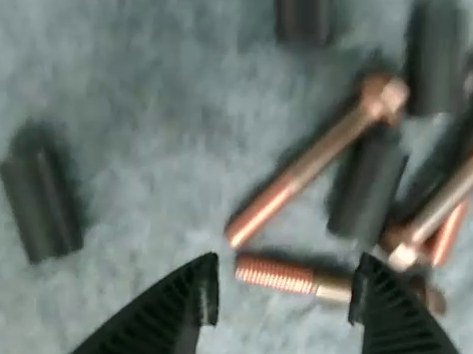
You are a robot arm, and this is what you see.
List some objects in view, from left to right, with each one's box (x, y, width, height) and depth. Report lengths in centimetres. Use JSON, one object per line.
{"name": "copper bolt", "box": [225, 74, 183, 174], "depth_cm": 13.9}
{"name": "copper bolt", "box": [236, 254, 210, 61], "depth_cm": 15.7}
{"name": "black cylinder", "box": [327, 125, 81, 123], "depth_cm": 14.7}

